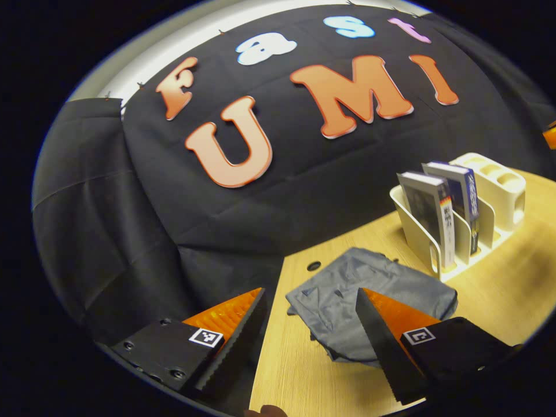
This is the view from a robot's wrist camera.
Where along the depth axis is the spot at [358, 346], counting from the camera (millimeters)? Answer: ~229 mm
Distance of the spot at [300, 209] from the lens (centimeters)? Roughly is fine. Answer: ~67 cm
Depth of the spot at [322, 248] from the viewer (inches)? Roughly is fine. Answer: ~28 in
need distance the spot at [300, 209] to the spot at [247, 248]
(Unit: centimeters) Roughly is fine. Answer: ~30 cm
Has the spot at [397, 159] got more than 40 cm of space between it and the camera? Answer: yes
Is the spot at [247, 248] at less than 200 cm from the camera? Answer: yes
